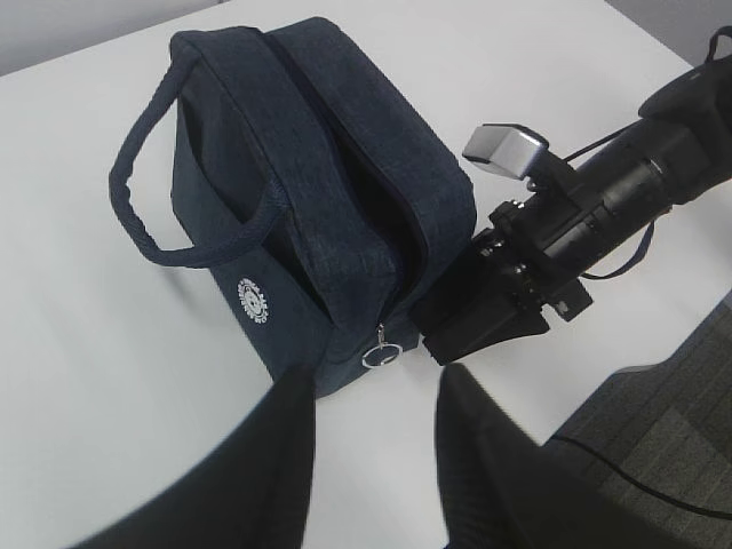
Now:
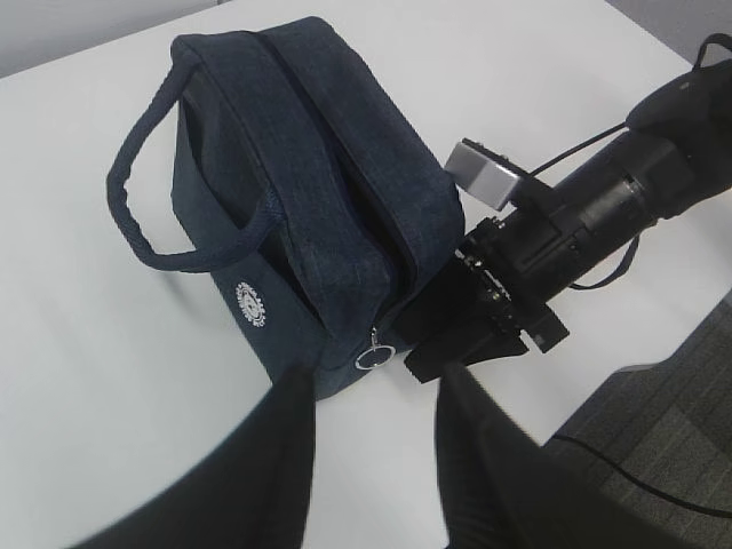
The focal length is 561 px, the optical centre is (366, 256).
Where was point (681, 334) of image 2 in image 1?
[681, 333]
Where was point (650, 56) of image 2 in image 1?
[649, 57]
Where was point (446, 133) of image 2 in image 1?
[446, 132]
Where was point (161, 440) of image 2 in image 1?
[162, 440]
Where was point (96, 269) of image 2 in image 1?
[96, 268]
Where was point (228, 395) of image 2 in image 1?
[228, 394]
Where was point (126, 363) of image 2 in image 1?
[126, 362]
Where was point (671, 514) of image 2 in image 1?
[670, 514]
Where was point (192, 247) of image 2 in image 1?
[193, 244]
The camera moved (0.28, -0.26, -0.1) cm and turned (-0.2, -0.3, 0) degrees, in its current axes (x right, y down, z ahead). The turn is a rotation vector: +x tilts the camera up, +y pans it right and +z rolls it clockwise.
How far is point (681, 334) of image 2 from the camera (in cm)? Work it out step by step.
Match in image 1: (681, 333)
Lens distortion: small
Without the rotation = (681, 333) rotated by (0.2, 0.3, 0) degrees = (685, 331)
Disparity in x = 685 - 681 = 4 px, too small to triangulate
Depth: about 52.8 cm
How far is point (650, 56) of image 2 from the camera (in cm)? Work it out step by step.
Match in image 1: (649, 57)
Lens distortion: small
Without the rotation = (649, 57) rotated by (0.2, 0.3, 0) degrees = (653, 54)
Disparity in x = 653 - 650 = 3 px, too small to triangulate
Depth: about 73.3 cm
